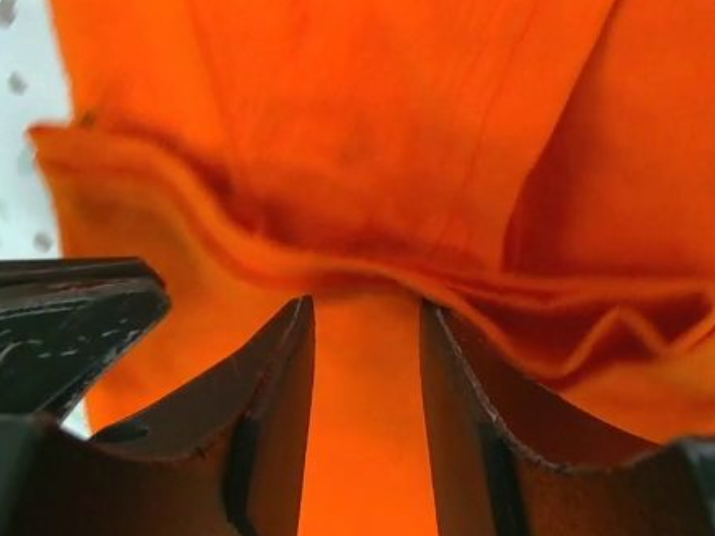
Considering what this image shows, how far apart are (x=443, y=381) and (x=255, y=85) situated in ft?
0.326

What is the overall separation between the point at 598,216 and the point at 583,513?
0.345 ft

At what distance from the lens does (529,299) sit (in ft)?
0.459

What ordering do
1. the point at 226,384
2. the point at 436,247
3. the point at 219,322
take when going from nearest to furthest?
the point at 226,384, the point at 436,247, the point at 219,322

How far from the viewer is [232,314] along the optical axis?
0.196 m

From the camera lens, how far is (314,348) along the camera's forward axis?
5.62 inches

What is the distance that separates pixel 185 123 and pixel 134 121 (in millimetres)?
22

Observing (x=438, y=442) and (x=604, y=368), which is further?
(x=604, y=368)

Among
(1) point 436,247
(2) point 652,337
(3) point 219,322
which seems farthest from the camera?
(3) point 219,322

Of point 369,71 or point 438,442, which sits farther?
point 369,71

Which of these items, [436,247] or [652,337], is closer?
[652,337]

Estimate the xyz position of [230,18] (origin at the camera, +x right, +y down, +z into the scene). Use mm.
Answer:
(-33, -64, 163)

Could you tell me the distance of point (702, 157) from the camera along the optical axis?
0.427 feet

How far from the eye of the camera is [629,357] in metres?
0.134

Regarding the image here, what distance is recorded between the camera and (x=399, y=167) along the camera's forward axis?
15.4cm

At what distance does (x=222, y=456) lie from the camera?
64mm

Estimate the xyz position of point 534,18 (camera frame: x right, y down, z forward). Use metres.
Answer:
(0.037, -0.052, 0.132)

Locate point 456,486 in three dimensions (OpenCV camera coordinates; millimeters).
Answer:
(14, 30, 89)

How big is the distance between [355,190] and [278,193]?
0.074 ft

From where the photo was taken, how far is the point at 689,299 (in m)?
0.129

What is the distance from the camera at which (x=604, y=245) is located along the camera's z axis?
0.141 metres

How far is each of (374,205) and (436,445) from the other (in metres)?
0.065

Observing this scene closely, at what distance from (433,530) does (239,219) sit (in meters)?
0.109
